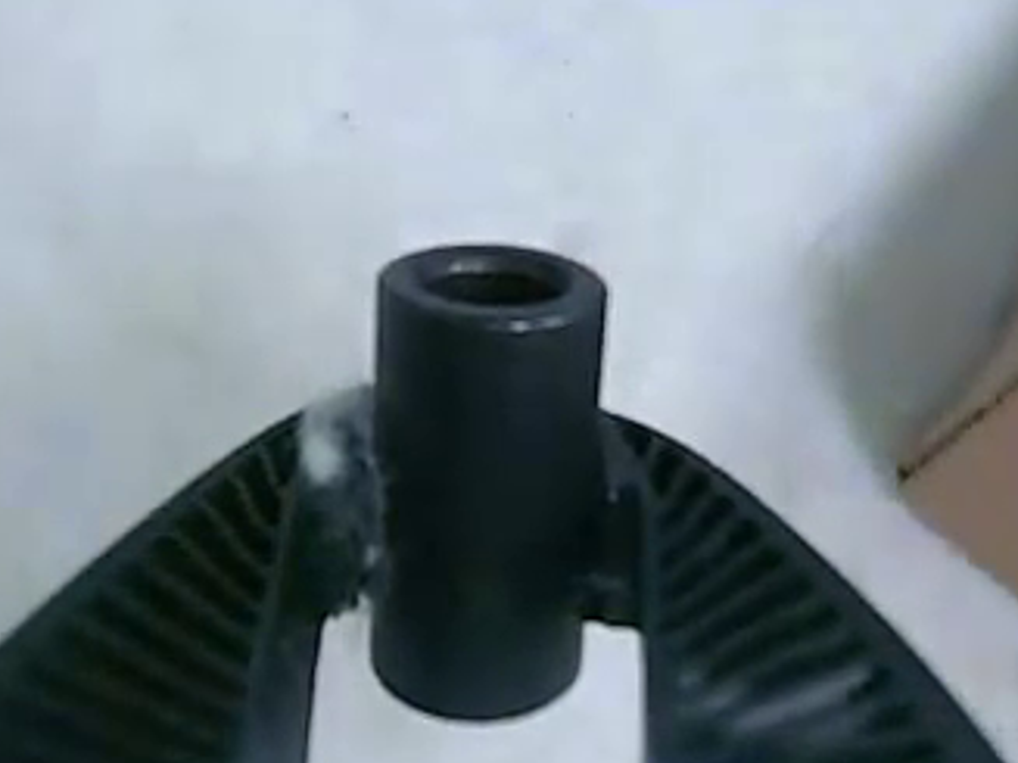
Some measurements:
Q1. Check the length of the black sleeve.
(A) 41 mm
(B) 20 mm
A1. A

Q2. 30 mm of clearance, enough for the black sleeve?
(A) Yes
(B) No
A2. A

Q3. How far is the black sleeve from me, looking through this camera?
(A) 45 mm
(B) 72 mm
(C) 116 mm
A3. C

